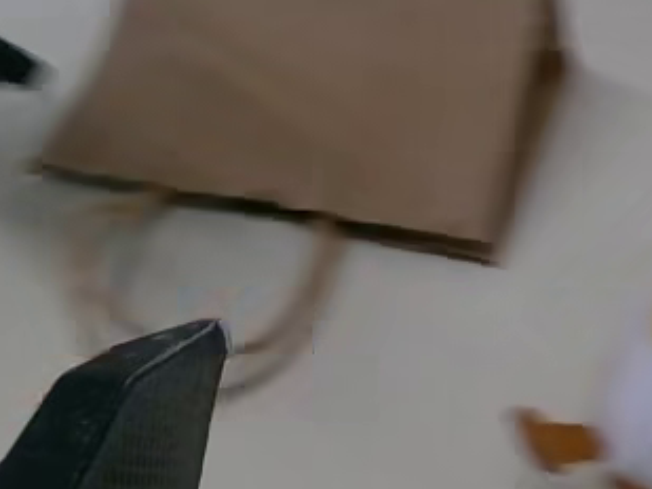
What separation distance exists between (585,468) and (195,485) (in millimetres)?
177

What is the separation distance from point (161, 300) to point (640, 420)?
177mm

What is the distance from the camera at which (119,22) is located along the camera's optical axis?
394 millimetres

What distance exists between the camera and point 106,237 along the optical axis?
33.8cm

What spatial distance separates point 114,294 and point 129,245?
2.6 cm

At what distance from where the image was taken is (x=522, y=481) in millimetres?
238

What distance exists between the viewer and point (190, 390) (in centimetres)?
9.1

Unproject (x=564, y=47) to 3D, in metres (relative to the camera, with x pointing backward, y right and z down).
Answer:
(-0.394, 0.116, -0.096)

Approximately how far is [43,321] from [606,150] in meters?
0.23

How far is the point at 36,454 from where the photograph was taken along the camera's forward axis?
0.230 ft

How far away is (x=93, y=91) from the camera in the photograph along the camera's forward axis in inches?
15.03

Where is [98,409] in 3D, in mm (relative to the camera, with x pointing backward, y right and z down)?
(-74, -19, 14)

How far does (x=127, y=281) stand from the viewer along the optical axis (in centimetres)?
31.9

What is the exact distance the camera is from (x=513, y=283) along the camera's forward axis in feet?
0.98

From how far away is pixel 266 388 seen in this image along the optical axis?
277 millimetres

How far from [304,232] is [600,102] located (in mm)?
156

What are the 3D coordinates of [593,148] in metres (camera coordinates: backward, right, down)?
(-0.352, 0.117, -0.042)
